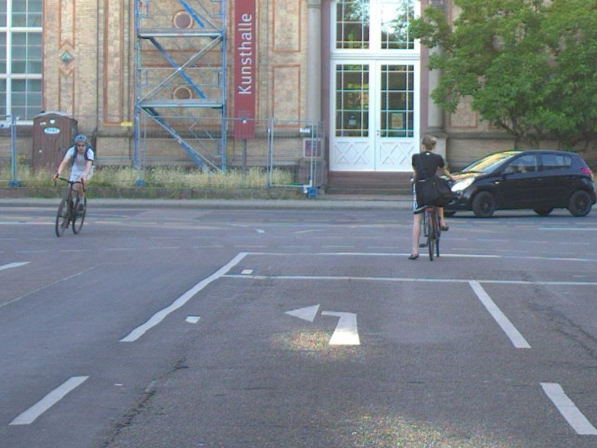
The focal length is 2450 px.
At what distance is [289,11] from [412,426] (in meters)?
58.5

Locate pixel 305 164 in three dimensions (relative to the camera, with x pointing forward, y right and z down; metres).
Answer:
(71.75, 0.21, -1.71)

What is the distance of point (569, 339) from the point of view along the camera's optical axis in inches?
808

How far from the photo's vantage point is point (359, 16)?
72.1 metres

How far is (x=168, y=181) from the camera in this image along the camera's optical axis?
6766cm

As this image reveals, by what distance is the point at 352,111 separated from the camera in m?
72.0

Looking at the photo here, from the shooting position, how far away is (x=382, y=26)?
7208cm

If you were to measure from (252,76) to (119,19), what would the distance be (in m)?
4.40

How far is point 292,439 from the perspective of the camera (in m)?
13.1

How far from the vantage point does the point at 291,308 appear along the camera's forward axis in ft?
78.0

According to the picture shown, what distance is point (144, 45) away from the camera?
71991mm

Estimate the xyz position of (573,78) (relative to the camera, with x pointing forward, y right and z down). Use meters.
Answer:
(66.16, 7.45, -3.92)

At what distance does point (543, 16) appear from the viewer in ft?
220

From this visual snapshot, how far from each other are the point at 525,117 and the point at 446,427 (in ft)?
191

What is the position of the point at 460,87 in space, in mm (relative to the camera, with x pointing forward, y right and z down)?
(68151, 4519, -3772)
